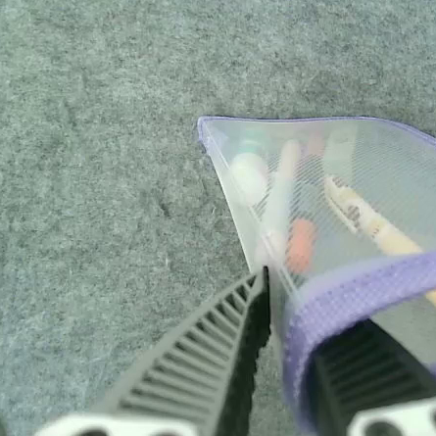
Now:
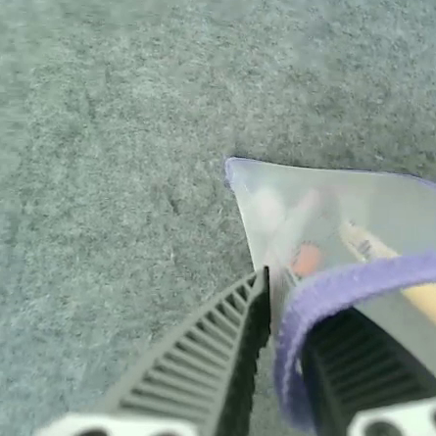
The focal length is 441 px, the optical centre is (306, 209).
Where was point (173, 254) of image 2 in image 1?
[168, 259]
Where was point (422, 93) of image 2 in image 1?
[417, 69]
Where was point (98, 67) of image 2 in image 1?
[75, 72]
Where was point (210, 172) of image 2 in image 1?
[199, 172]
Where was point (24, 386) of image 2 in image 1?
[27, 406]
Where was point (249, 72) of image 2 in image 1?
[233, 64]
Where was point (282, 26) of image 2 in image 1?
[263, 12]
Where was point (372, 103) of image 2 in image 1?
[365, 84]
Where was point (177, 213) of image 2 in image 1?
[169, 216]
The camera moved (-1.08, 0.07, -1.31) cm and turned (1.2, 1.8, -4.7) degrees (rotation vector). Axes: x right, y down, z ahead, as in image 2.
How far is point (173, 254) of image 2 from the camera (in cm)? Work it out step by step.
Match in image 1: (168, 259)
Lens distortion: small
With the camera's turn undone = (168, 259) rotated by (-1.2, -1.8, 4.7) degrees = (148, 257)
Parallax in x = 148 - 173 = -25 px
Pixels from centre = 148 - 306 = -158 px
Depth = (focal length * move right - pixels from centre * move ahead) / parallax = (441 * (-1.08) - (-158) * (-1.31)) / (-25) = (-476.28 - 206.98) / (-25) = -683.26 / (-25) = 27.3 cm
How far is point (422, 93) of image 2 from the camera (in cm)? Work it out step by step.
Match in image 1: (417, 69)
Lens distortion: small
With the camera's turn undone = (417, 69) rotated by (-1.2, -1.8, 4.7) degrees = (412, 89)
Parallax in x = 412 - 422 = -10 px
Pixels from centre = 412 - 306 = 106 px
Depth = (focal length * move right - pixels from centre * move ahead) / parallax = (441 * (-1.08) - 106 * (-1.31)) / (-10) = (-476.28 - (-138.86)) / (-10) = -337.42 / (-10) = 33.7 cm
